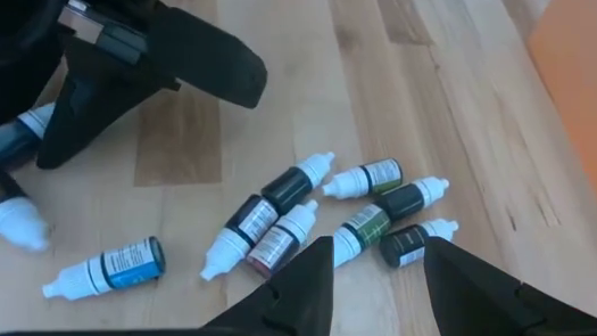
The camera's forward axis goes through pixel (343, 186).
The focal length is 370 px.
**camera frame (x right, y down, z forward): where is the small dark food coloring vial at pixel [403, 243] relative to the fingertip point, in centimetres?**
[2.1, 1.2, 9.2]

